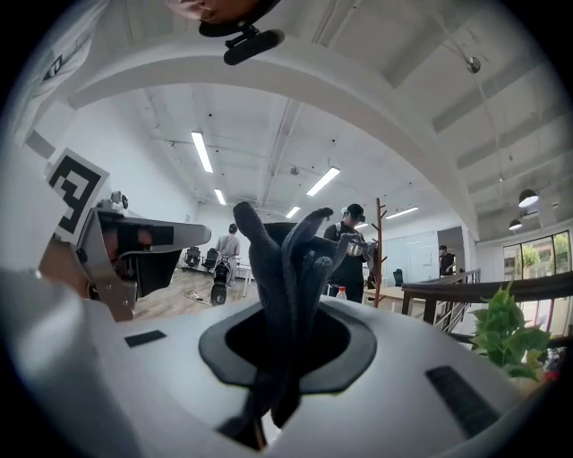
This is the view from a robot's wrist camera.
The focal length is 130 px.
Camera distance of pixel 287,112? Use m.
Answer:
1.805 m
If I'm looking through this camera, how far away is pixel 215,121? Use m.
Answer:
1.987 m
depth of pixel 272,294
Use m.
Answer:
0.073 m
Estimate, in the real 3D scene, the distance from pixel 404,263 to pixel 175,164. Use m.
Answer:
7.770 m
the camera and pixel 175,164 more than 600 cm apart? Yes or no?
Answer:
no
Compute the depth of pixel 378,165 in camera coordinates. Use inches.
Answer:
112.5 in
